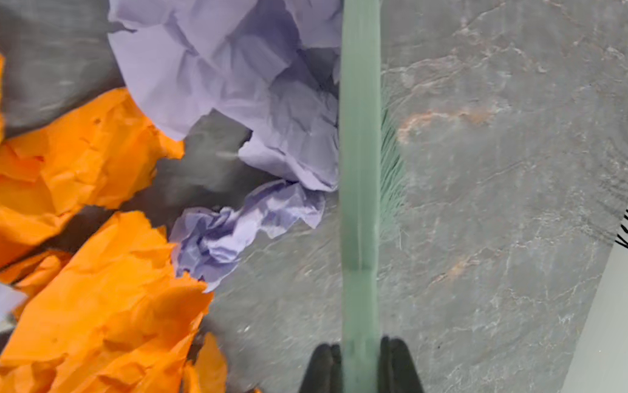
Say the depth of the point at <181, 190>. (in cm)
around 16.9 centimetres
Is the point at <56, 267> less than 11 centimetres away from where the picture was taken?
no
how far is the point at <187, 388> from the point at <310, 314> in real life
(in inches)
around 2.5 inches
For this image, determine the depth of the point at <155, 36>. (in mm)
around 138 millimetres
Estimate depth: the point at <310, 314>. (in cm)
around 22.5 centimetres
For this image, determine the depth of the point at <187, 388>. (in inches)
around 7.5 inches
